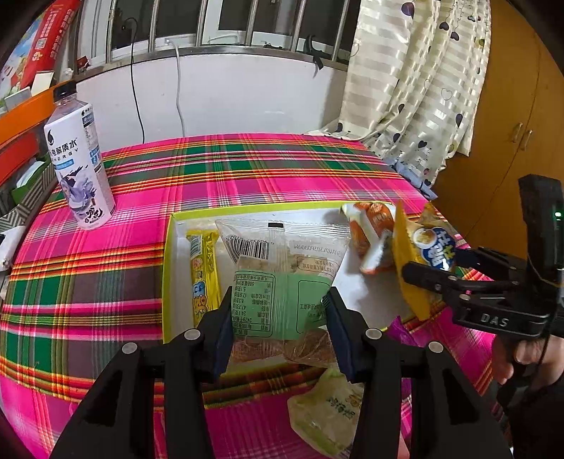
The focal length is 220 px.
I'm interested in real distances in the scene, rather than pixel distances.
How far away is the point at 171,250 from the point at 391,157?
891 mm

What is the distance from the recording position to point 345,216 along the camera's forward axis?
0.844ft

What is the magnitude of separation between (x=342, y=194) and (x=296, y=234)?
0.234 meters

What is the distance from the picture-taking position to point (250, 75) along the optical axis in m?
0.519

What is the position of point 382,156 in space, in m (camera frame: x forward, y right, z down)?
(0.780, 0.407, -0.295)

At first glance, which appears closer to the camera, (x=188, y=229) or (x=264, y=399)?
(x=264, y=399)

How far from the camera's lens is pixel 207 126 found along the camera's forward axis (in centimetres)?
59.1

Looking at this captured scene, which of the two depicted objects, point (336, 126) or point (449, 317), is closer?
point (449, 317)

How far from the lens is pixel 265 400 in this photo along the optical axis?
0.402ft

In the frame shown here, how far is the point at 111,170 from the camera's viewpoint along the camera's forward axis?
303 mm

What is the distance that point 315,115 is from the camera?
0.669 metres

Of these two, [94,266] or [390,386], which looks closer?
[390,386]

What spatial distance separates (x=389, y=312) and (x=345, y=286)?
0.181 ft

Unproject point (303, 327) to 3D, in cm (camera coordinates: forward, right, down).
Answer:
(10.1, 1.1, 4.9)

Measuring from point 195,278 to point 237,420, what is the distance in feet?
0.383

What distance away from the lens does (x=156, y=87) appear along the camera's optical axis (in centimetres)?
44.6

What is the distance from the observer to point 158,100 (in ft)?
1.564

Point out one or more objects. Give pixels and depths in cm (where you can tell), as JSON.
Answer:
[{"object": "energy-drink bottle", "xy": [78, 158]}, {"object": "shallow box", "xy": [167, 262], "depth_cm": 16.1}, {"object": "pale green pouch", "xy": [328, 418], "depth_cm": 10.1}, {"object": "orange-and-white wrapper", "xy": [374, 237], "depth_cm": 20.4}, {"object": "clear-and-green noodle packet", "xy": [282, 276]}, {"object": "slim yellow stick pack", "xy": [203, 272], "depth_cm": 16.5}]
